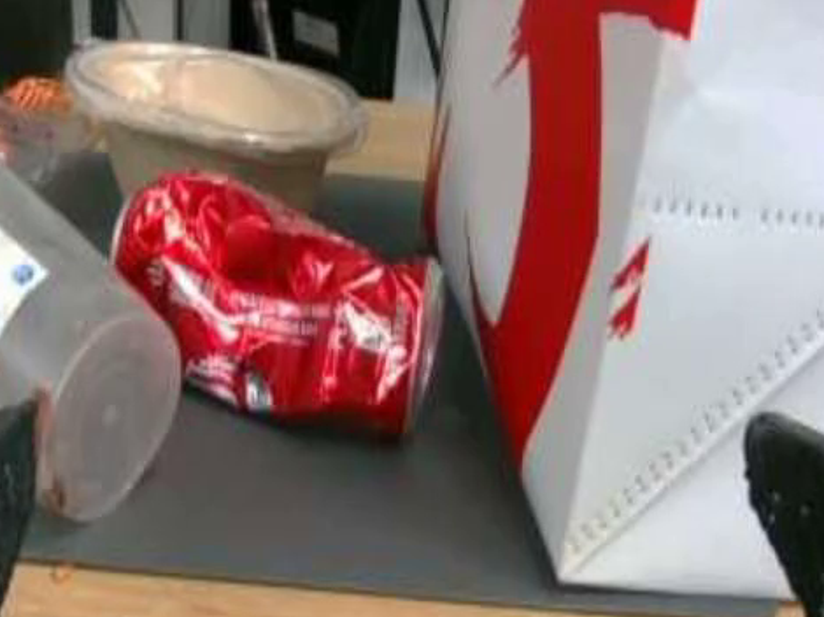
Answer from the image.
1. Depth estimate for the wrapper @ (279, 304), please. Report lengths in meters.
0.333
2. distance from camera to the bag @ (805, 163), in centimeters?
22.8
